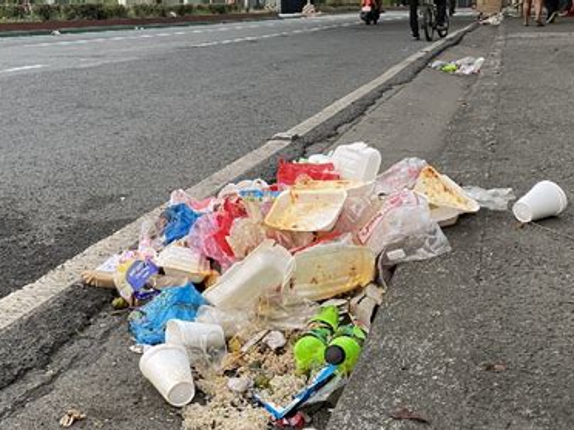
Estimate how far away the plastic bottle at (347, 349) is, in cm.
226.2
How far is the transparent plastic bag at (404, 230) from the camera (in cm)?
285.4
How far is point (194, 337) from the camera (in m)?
2.422
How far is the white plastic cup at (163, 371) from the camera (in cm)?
218.9
